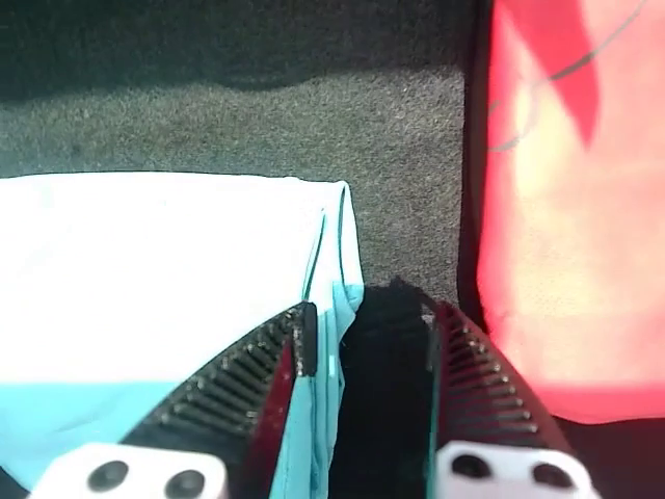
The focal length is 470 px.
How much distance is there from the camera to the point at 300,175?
20.2cm

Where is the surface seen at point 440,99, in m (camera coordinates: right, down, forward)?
(0.039, -0.062, 0.194)

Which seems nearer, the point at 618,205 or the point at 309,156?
the point at 618,205

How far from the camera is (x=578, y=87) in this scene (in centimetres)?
14.2

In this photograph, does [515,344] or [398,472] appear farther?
[398,472]

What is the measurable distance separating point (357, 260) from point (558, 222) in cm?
8.7

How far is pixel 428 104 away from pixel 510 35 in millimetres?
53

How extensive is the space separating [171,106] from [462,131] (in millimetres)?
123

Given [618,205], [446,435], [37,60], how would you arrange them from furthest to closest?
1. [37,60]
2. [618,205]
3. [446,435]

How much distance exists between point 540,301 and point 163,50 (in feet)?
0.574

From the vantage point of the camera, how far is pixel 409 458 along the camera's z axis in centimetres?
23.0

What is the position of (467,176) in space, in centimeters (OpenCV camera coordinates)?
(5.2, -3.1, 20.0)

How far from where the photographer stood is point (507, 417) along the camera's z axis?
92 mm

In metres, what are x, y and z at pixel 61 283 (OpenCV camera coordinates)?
(-0.114, 0.013, 0.190)

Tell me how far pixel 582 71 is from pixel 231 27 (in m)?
0.133

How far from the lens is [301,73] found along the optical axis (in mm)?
194

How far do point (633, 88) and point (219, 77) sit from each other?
0.151 meters

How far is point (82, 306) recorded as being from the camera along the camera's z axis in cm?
18.9

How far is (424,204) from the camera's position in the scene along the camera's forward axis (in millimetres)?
203

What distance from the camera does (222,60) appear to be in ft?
0.637

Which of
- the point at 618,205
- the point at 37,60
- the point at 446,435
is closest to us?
the point at 446,435

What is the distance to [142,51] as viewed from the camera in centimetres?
19.5

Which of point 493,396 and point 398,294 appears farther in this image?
point 398,294
